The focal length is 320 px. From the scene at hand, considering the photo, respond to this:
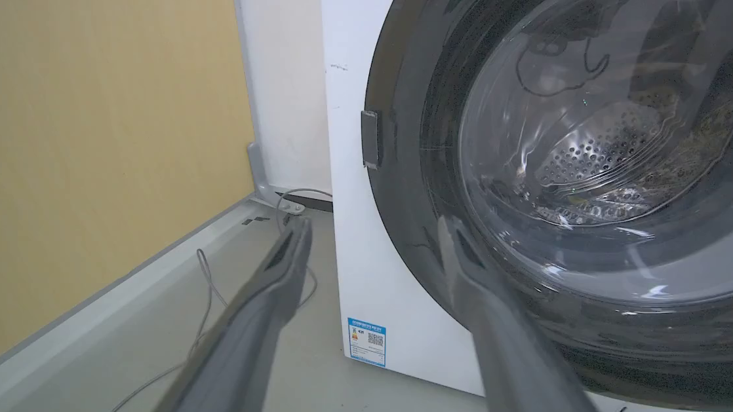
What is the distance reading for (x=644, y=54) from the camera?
278 millimetres

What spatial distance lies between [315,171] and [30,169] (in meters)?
0.679

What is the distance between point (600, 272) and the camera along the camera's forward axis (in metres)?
0.362

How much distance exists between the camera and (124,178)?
0.725 meters

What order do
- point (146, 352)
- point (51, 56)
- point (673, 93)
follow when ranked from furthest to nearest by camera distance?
point (146, 352) → point (51, 56) → point (673, 93)

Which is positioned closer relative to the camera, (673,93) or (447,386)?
(673,93)

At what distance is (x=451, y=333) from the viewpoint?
477mm

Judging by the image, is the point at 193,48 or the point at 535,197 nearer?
the point at 535,197

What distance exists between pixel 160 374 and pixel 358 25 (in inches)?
28.06

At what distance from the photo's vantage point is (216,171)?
954 mm

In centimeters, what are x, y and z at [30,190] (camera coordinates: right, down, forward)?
(-60.5, -2.7, 57.2)

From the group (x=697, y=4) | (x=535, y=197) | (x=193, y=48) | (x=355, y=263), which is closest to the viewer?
(x=697, y=4)

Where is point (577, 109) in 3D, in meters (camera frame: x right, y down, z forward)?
(0.225, -0.104, 0.327)

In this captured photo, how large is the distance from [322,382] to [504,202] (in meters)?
0.468

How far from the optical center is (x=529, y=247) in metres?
0.386

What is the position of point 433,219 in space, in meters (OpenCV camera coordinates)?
(0.075, 0.015, 0.364)

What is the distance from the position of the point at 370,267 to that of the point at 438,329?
0.144 metres

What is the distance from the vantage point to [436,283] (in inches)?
15.58

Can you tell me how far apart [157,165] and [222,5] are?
45.3 centimetres

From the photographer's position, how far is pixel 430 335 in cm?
49.5

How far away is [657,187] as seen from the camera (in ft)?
1.100

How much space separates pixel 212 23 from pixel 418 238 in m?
0.824

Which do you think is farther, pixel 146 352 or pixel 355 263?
pixel 146 352
